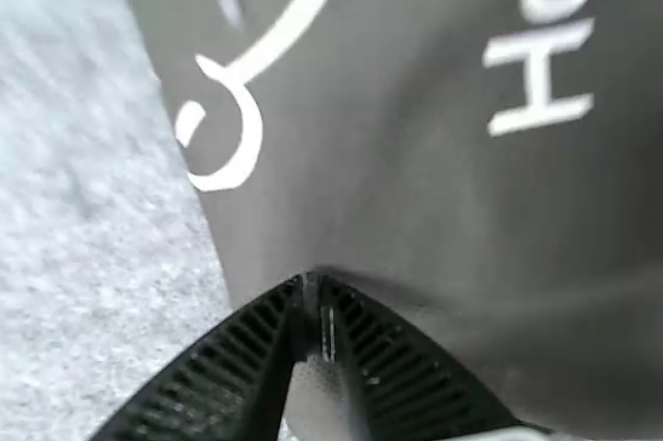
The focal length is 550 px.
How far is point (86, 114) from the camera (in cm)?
12.7
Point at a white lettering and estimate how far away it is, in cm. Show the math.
Pixel: (531, 47)
Endpoints: (532, 31), (550, 124)
Size in the image = √((550 − 532)² + (124 − 31)²) = 95 px
Real size ≈ 2.0 cm
Depth = focal length × real size ÷ size in the image = 550 × 2.0 ÷ 95 = 11.6 cm
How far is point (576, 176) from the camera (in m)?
0.121
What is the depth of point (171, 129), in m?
0.129
